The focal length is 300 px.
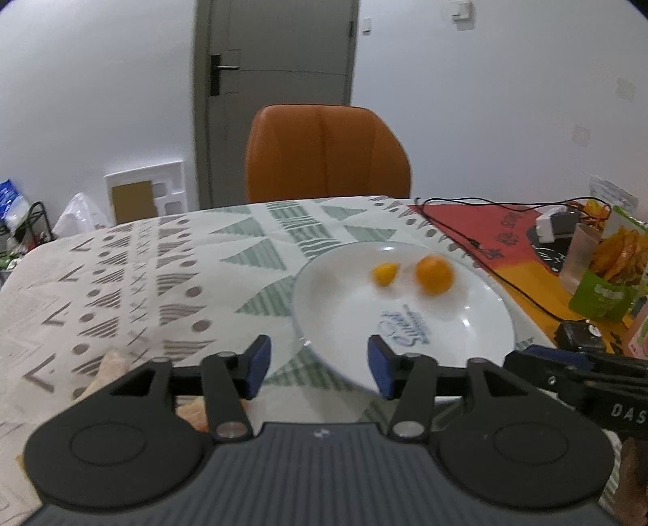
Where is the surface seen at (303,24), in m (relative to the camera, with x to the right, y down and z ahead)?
(-0.095, -1.315, 1.206)

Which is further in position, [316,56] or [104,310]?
[316,56]

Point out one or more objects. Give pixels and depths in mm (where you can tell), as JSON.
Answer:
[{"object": "orange chair", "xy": [326, 154], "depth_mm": 764}, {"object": "larger orange", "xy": [434, 274], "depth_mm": 295}, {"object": "white plate", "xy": [466, 324], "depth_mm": 271}, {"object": "grey door", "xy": [276, 81], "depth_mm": 1356}, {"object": "clear cup", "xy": [579, 259]}, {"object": "small yellow-orange fruit", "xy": [385, 274], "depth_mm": 311}]

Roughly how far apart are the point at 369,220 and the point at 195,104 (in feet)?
4.368

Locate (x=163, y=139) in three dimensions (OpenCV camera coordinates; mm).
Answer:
(-823, -684, 1310)

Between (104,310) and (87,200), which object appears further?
(87,200)

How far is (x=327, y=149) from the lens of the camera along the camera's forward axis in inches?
29.90

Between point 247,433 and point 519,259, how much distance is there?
509 mm

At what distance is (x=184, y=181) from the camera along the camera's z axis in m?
1.462

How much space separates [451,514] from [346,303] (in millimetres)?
258

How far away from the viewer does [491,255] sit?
1.394 ft

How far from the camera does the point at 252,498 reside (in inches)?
1.51

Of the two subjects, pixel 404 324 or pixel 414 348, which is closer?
pixel 414 348

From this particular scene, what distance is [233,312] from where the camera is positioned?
10.78 inches

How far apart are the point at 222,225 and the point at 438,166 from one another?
943mm

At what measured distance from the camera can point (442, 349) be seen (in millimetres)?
251

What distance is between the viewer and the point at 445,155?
1.009m

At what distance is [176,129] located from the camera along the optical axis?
4.297 feet
